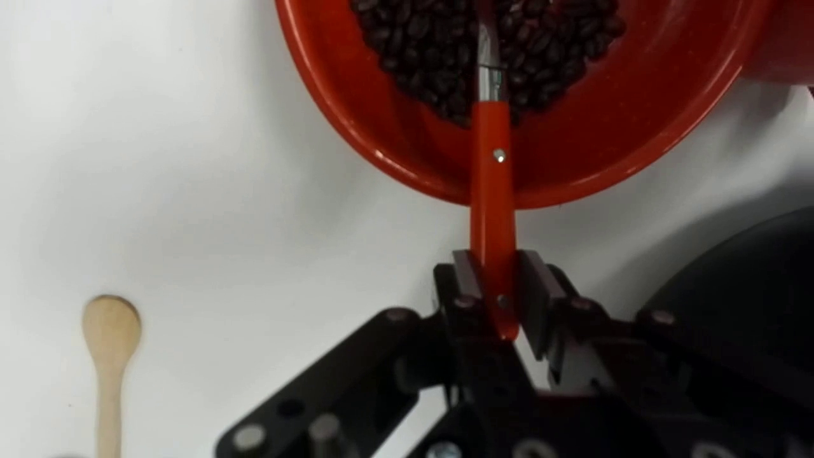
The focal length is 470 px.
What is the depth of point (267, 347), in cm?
26.0
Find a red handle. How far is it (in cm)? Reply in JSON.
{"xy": [493, 236], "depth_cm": 15.7}
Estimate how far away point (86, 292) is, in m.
0.248
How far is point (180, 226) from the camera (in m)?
0.236
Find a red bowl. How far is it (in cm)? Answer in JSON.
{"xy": [645, 94], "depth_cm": 17.4}
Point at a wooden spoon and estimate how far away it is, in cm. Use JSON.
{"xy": [111, 323], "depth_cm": 25.1}
